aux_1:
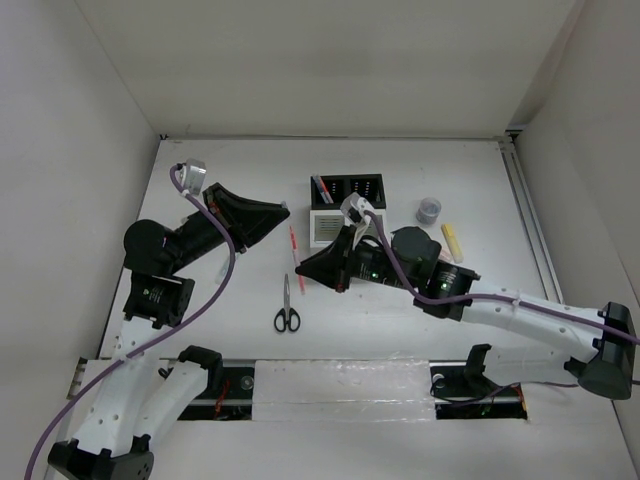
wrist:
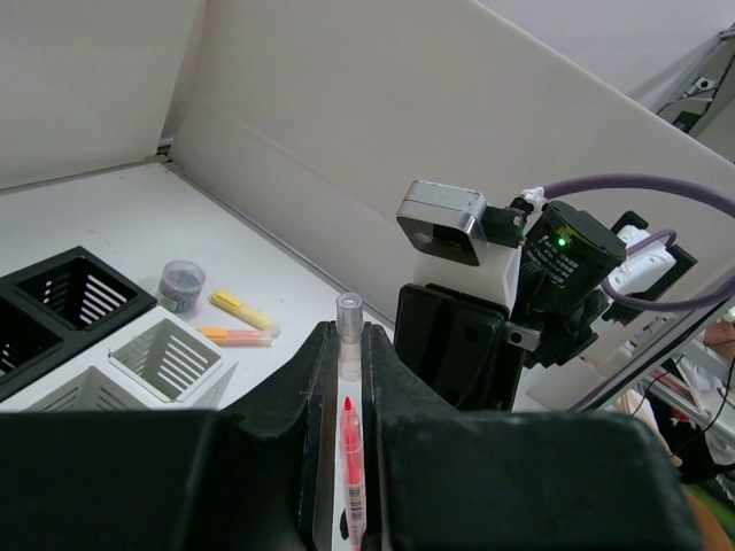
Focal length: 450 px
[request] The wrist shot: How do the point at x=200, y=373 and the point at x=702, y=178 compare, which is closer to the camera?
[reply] point at x=200, y=373
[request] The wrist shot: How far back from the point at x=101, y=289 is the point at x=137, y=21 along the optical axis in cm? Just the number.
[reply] 21.0
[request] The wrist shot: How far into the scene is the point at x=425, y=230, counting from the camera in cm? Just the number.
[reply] 22.5
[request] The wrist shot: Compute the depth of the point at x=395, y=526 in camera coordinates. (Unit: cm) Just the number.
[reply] 3.0
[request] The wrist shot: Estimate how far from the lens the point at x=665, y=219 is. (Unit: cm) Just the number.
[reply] 72.1
